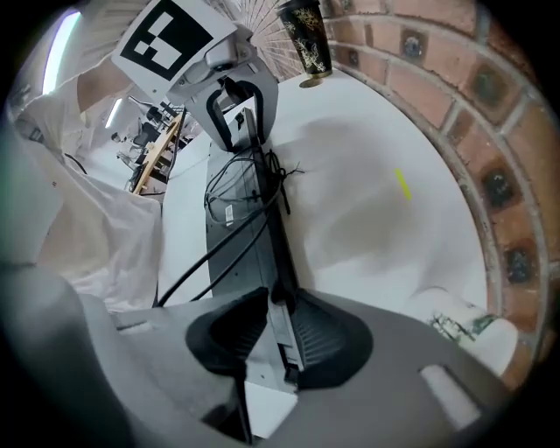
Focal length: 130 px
**the point at (282, 277) further than 5 centimeters from cam**
Yes.

**Estimate the camera's range to the keyboard at (234, 273). No need to be exact.**
Around 14 centimeters.

**Find the distance between the point at (262, 207) and the point at (322, 154). No need to be exact.**
My estimate is 11 centimeters.

**What's the depth of the point at (262, 207) in this frame? No need to be exact.**
I'd say 14 centimeters.

**Next: the point at (370, 290) or the point at (284, 127), which is closer to the camera?**
The nearer one is the point at (370, 290).

**Give me the range from the camera to the point at (322, 154). No need to be exact.**
Close to 16 centimeters.

